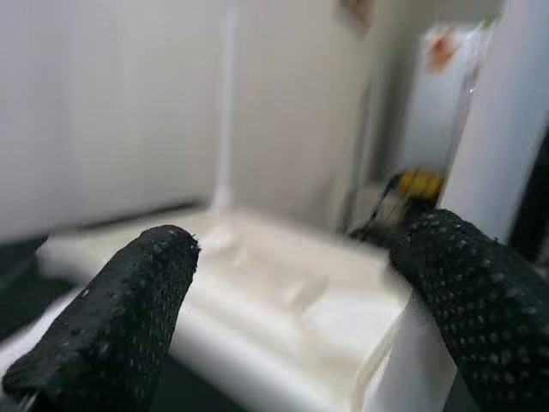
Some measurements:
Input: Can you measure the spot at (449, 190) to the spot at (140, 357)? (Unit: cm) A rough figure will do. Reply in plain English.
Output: The segment joining the spot at (449, 190) and the spot at (140, 357) has a length of 9 centimeters.
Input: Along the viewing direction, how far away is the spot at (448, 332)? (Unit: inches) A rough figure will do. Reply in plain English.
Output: From where the picture was taken, the spot at (448, 332) is about 3 inches away.
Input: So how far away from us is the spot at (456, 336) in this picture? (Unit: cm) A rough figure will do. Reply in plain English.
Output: The estimated depth of the spot at (456, 336) from the camera is 7 centimeters.
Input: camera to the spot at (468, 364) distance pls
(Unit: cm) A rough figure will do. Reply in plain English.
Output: In camera coordinates, the spot at (468, 364) has a depth of 7 centimeters.
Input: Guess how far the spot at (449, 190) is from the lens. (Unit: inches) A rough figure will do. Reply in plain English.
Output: The spot at (449, 190) has a depth from the camera of 4 inches.
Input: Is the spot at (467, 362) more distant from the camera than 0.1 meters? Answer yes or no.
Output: no
